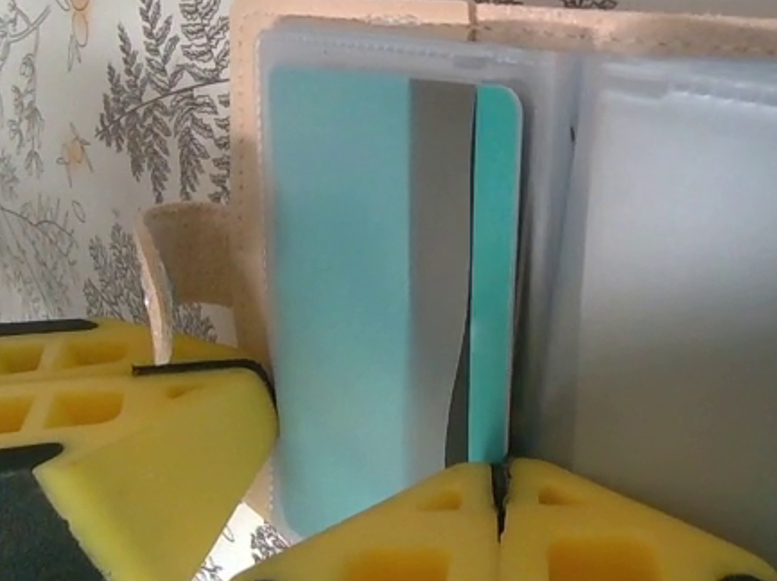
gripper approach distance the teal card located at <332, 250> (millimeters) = 29
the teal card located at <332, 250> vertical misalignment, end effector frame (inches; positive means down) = -0.9
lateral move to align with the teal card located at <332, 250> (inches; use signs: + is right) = -1.0
